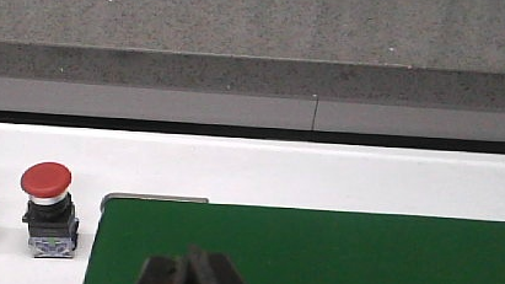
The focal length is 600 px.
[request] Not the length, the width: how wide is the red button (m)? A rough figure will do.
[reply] Approximately 0.04 m.
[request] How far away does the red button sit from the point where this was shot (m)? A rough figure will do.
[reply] Approximately 0.46 m.
